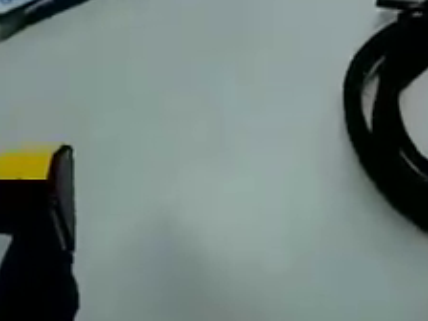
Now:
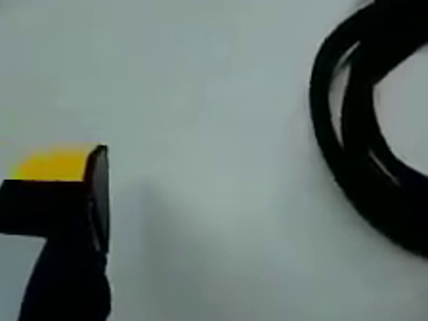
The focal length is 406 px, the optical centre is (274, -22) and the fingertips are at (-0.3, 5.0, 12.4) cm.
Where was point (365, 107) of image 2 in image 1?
[393, 112]
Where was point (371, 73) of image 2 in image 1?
[396, 82]
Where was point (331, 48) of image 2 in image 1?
[360, 62]
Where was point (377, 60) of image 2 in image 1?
[401, 70]
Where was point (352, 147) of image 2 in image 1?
[383, 147]
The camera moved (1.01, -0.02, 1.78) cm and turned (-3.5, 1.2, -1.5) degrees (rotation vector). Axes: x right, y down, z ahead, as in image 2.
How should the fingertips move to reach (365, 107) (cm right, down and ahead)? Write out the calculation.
Match in image 1: (393, 112)
Lens distortion: too large to triangulate
Depth: about 13.6 cm
Right of the camera: about 3.2 cm
Down from the camera: about 4.6 cm
From the fingertips = (right, down, depth) - fingertips = (3.2, 4.6, 13.6) - (-0.3, 5.0, 12.4) = (3.5, -0.4, 1.2) cm
If I closed now, would that point be between the fingertips? maybe
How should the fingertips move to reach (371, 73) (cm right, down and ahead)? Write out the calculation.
Match in image 1: (396, 82)
Lens distortion: too large to triangulate
Depth: about 14.6 cm
Right of the camera = (x - centre x) * depth / focal length = (371 - 274) * 14.6 / 406 = 3.5 cm
Down from the camera = (y - centre y) * depth / focal length = (73 - (-22)) * 14.6 / 406 = 3.4 cm
From the fingertips = (right, down, depth) - fingertips = (3.5, 3.4, 14.6) - (-0.3, 5.0, 12.4) = (3.8, -1.6, 2.2) cm
If I closed now, would that point be between the fingertips? no
